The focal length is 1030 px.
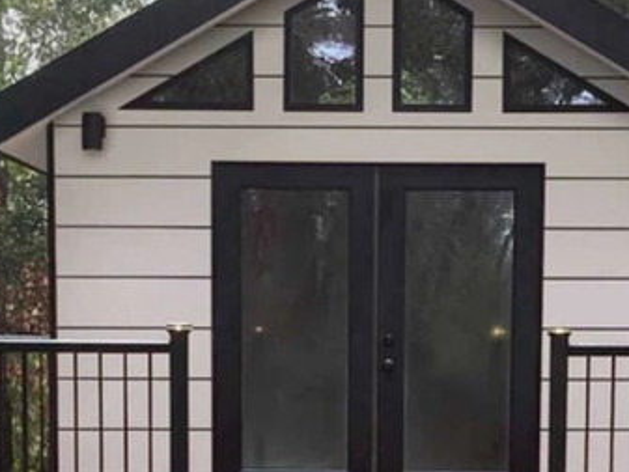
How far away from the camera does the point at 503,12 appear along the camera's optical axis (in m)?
5.11

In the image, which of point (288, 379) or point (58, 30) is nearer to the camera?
point (288, 379)

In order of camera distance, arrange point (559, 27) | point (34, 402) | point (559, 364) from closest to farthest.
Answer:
1. point (559, 364)
2. point (559, 27)
3. point (34, 402)

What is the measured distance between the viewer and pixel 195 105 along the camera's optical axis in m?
5.25

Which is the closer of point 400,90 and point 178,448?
point 178,448

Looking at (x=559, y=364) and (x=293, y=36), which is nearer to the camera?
(x=559, y=364)

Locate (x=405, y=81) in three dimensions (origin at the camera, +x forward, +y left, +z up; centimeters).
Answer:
(519, -46, 78)

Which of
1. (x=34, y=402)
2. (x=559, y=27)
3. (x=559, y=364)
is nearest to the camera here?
(x=559, y=364)

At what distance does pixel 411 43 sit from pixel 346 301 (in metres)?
1.33

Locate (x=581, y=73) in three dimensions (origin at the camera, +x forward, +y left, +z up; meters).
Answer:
(5.06, -1.33, 0.81)

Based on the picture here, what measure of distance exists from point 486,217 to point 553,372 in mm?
1286

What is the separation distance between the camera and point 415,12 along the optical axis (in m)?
5.17

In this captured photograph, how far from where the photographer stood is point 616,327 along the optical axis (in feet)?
16.6

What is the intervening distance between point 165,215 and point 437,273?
55.0 inches

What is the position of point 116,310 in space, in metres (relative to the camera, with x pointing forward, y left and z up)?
(5.30, 0.99, -0.38)

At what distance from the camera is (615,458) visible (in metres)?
5.08

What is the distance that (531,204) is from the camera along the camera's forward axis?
16.8 feet

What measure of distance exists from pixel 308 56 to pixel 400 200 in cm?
86

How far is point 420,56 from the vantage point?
17.0 ft

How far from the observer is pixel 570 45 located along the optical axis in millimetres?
5055

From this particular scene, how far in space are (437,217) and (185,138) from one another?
1.32 metres

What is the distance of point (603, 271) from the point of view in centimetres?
506

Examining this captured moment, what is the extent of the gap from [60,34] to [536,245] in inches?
254
